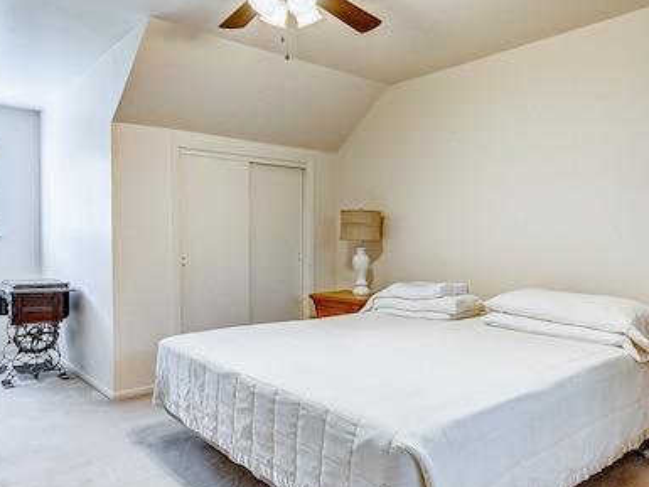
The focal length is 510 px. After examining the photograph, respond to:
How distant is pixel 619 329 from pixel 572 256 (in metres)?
0.94

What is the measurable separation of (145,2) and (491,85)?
2329 millimetres

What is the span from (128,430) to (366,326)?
1580 millimetres

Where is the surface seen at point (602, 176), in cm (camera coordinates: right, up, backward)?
(176, 43, -299)

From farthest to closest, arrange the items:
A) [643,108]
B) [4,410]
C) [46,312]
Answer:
[46,312]
[4,410]
[643,108]

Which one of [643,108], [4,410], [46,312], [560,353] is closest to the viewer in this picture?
[560,353]

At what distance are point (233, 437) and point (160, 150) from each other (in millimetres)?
2623

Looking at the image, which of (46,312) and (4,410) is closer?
(4,410)

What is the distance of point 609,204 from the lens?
9.71 ft

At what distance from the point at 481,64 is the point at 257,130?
78.0 inches

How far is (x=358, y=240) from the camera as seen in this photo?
4.44 m

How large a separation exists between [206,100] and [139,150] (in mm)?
635

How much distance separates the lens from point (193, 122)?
4.21 m

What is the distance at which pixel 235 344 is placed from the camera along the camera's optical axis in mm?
2634

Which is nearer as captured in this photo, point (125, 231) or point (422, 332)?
point (422, 332)

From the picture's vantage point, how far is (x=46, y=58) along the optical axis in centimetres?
411

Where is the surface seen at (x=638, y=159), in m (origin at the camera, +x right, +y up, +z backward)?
(1.89, 0.51, -2.82)

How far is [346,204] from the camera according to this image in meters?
5.09

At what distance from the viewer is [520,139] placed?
346 centimetres

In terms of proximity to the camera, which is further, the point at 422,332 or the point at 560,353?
the point at 422,332

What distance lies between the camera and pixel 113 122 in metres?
3.95

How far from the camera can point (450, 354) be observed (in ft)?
7.44

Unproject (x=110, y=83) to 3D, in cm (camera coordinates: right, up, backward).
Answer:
(-152, 116, -393)
